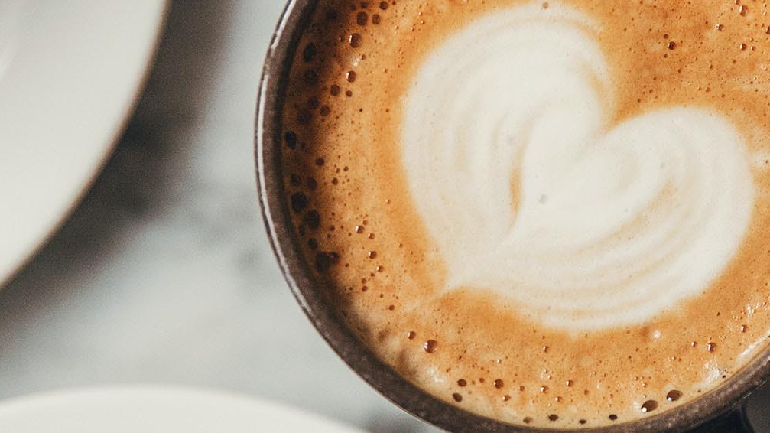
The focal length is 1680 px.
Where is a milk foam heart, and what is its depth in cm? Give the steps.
Pixel: (566, 174)
Endpoints: (414, 76), (719, 275)
Apparent size = sqrt((719 - 414)^2 + (275 - 76)^2) = 364 px
Physical size: about 5.2 cm
Depth = focal length * physical size / apparent size = 1680 * 5.2 / 364 = 24.0 cm
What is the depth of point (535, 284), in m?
0.24
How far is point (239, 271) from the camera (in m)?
0.29
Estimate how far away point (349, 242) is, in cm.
23.8
